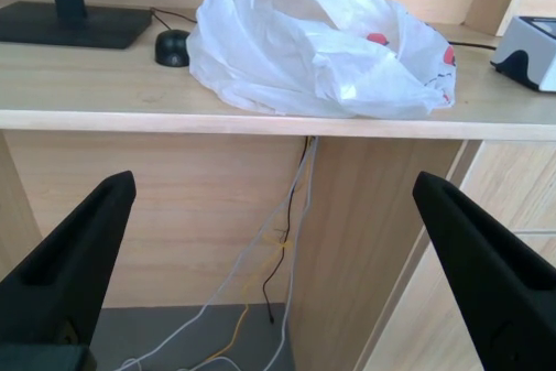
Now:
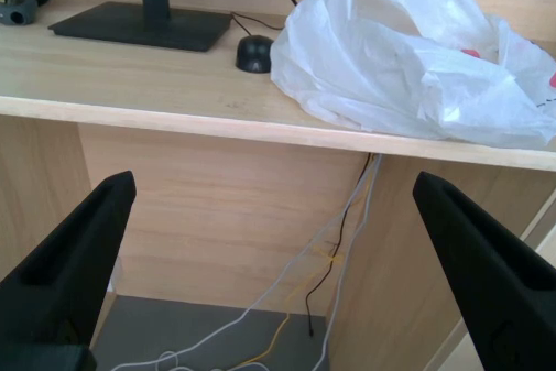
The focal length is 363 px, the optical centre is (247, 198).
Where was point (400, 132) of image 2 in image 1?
[311, 113]
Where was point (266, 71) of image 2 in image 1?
[186, 64]
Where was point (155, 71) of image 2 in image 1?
[70, 70]
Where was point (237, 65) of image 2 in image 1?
[156, 60]
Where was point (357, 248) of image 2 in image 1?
[304, 232]
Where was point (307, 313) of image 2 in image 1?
[266, 301]
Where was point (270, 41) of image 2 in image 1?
[186, 34]
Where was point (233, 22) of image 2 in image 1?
[154, 18]
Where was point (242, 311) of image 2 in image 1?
[200, 307]
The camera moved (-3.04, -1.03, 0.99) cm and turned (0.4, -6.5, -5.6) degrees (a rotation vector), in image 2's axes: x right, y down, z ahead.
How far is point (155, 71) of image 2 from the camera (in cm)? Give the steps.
In image 1: (70, 70)
Lens distortion: small
With the camera's turn undone = (70, 70) rotated by (-0.4, 6.5, 5.6) degrees = (131, 65)
Parallax in x = 131 - 155 = -24 px
Pixels from centre = 131 - 247 = -116 px
Depth = (focal length · move right - pixels from centre · move ahead) / parallax = (363 · (-3.04) - (-116) · 0.99) / (-24) = (-1103.52 - (-114.84)) / (-24) = -988.68 / (-24) = 41.2 cm
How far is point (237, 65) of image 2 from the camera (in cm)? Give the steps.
In image 1: (156, 60)
Lens distortion: small
With the camera's turn undone = (156, 60) rotated by (-0.4, 6.5, 5.6) degrees = (212, 59)
Parallax in x = 212 - 237 = -25 px
Pixels from centre = 212 - 247 = -35 px
Depth = (focal length · move right - pixels from centre · move ahead) / parallax = (363 · (-3.04) - (-35) · 0.99) / (-25) = (-1103.52 - (-34.65)) / (-25) = -1068.87 / (-25) = 42.8 cm
